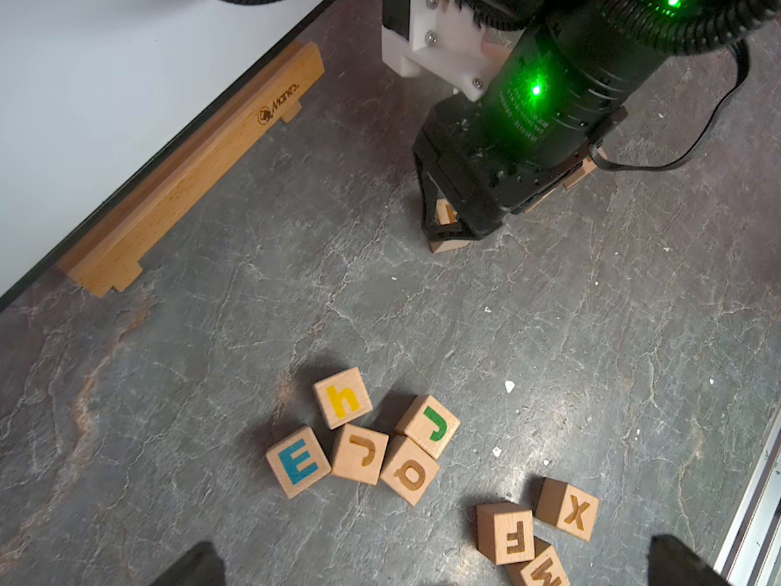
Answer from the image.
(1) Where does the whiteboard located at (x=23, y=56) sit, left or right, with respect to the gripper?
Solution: left
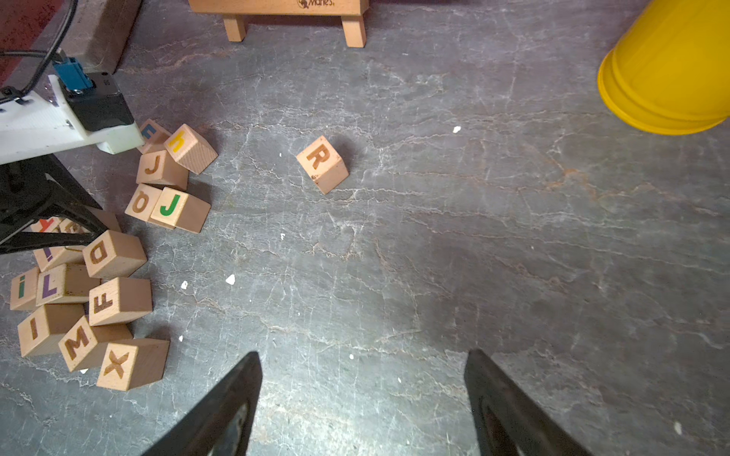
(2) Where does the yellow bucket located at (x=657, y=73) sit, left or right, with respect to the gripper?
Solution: right
